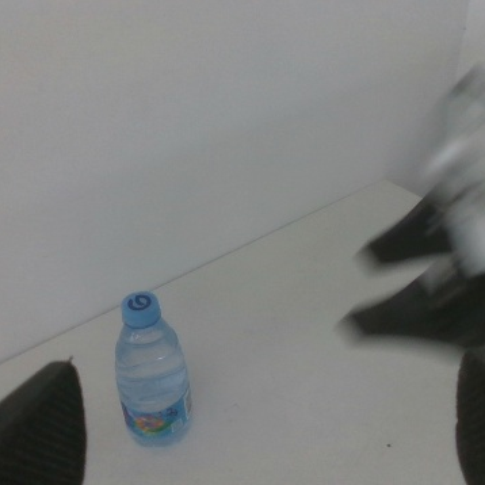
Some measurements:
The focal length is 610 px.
gripper opening for the blue cap at (141, 310) (inches):
1.2
